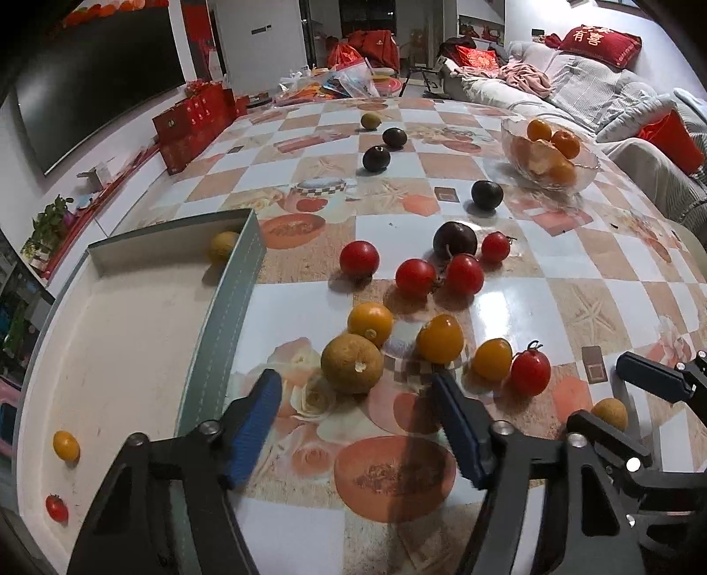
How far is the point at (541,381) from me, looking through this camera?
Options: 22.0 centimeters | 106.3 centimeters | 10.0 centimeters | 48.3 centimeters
10.0 centimeters
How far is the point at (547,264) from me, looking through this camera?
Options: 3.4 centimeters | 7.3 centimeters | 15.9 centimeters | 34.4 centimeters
15.9 centimeters
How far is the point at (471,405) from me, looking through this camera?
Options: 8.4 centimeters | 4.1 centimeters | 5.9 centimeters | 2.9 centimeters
8.4 centimeters
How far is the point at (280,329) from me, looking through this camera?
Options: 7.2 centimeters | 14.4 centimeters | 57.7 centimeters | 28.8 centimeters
14.4 centimeters
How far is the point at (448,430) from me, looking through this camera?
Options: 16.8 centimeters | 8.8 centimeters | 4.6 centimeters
8.8 centimeters
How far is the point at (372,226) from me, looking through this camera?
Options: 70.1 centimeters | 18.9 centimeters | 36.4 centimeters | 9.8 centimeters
18.9 centimeters
